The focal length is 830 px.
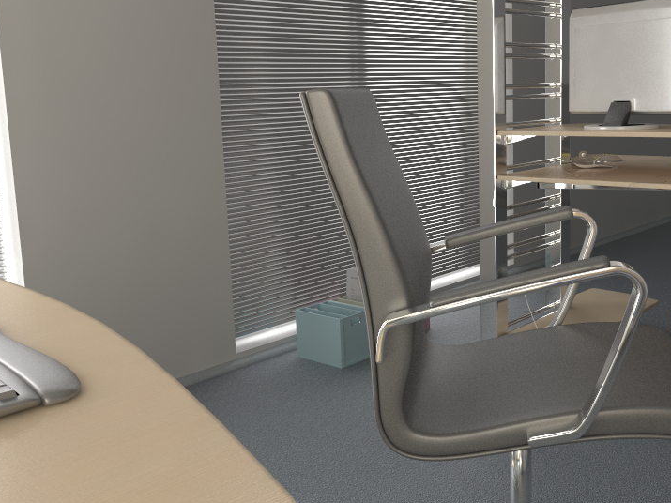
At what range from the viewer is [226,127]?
127 inches

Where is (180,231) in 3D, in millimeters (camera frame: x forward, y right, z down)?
(3028, -556, -74)

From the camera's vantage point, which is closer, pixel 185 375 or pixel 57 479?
pixel 57 479

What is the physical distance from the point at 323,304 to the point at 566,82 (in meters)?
1.32

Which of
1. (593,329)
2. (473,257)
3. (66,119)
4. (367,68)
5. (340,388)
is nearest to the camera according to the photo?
(593,329)

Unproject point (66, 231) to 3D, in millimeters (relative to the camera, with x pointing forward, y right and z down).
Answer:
(2716, -862, -66)

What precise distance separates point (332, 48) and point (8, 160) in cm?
152

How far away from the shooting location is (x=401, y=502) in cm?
214

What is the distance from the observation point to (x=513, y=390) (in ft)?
4.72

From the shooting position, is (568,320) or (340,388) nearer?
(340,388)

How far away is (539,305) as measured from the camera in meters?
3.96

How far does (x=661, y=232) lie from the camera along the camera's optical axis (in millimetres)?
5728

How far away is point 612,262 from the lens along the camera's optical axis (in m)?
1.21

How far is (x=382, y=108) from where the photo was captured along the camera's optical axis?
3.84 metres

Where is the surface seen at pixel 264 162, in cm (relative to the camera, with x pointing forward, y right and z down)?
(336, -29, -36)

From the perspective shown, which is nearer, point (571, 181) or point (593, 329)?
point (593, 329)

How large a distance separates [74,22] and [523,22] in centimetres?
267

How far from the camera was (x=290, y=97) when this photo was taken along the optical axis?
3.44 metres

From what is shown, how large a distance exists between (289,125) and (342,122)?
2204mm

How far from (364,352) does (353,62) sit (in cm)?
129

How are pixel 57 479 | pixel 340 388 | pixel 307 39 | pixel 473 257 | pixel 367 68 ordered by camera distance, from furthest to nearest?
pixel 473 257
pixel 367 68
pixel 307 39
pixel 340 388
pixel 57 479

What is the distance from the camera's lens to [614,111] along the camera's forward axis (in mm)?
2737

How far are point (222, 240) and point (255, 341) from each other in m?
0.49
